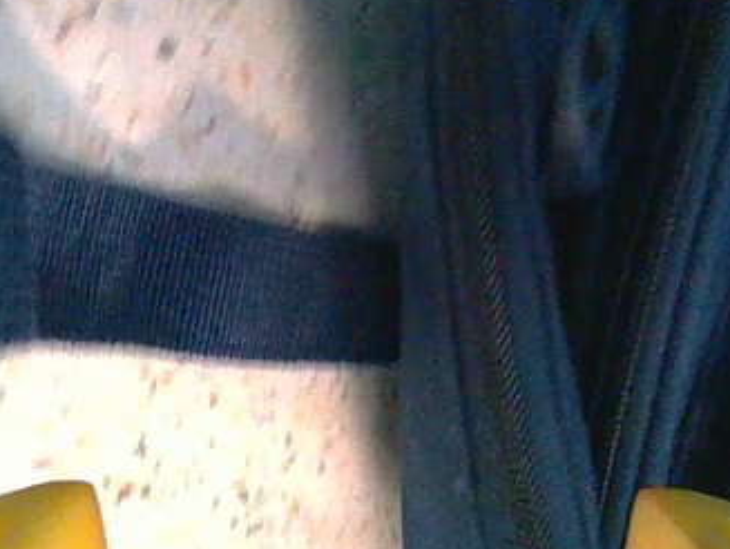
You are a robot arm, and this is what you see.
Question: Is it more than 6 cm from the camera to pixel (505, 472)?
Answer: Yes

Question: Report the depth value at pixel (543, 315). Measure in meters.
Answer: 0.128 m from the camera.

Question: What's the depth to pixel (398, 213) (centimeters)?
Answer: Pixel (398, 213) sits about 17.0 cm away.

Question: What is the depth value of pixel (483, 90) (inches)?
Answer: Roughly 4.8 in from the viewpoint.

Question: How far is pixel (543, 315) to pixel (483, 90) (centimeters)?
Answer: They're about 3.4 cm apart.

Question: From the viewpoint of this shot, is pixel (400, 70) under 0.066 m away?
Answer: No

